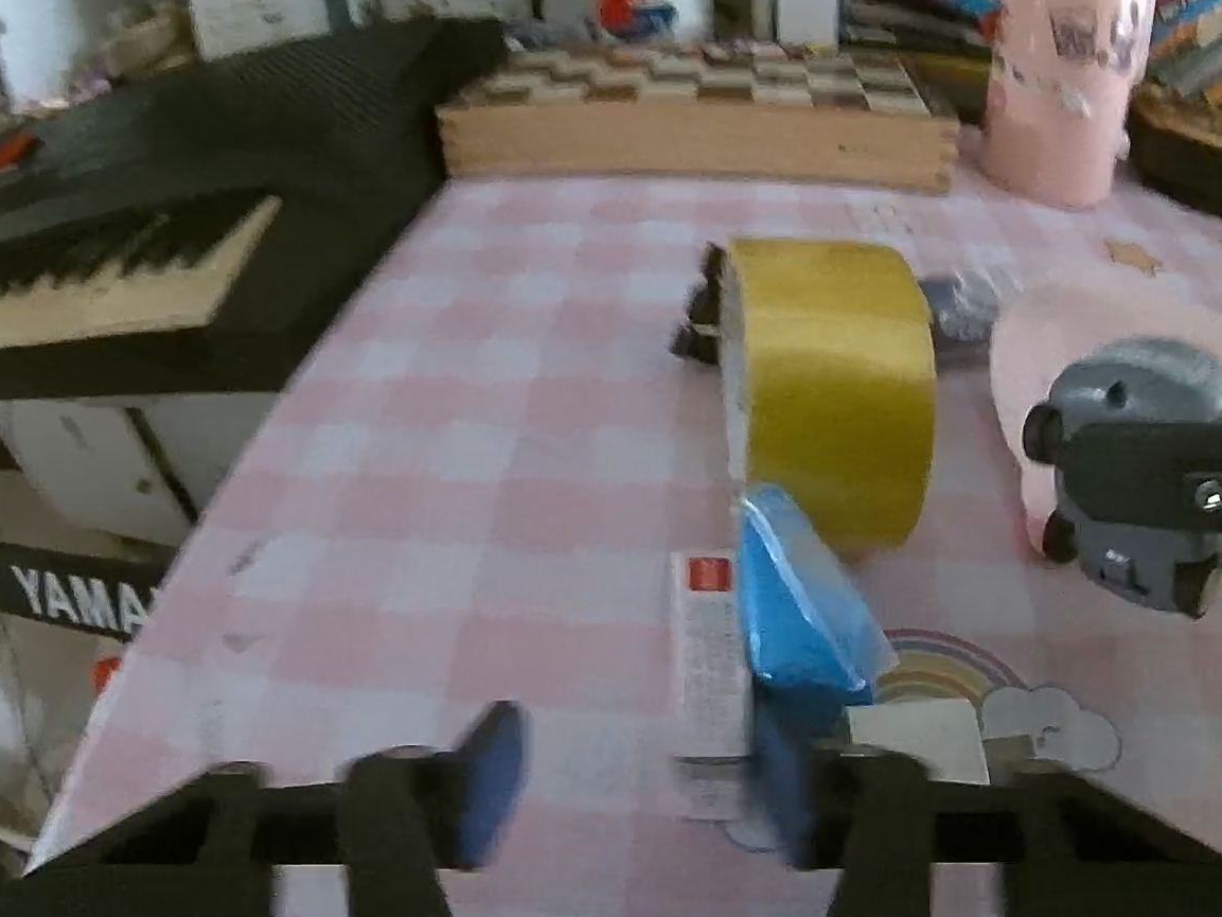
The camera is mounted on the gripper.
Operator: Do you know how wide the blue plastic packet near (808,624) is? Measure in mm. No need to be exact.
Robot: About 26 mm, judging by the image.
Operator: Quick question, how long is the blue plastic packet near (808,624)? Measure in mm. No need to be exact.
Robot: 46 mm.
